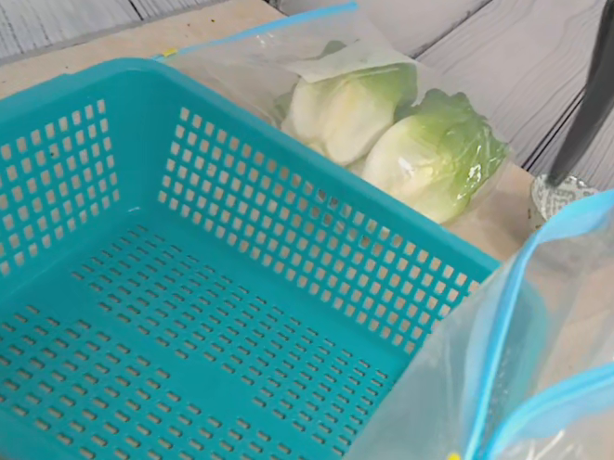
pixel [224, 221] distance to camera - 0.474 m.
pixel [488, 9] distance from pixel [408, 94] - 0.222 m.
pixel [408, 94]-pixel [488, 9] closer to camera - Pixel [408, 94].
farther item, pixel [1, 2] vs pixel [228, 425] - Pixel [1, 2].
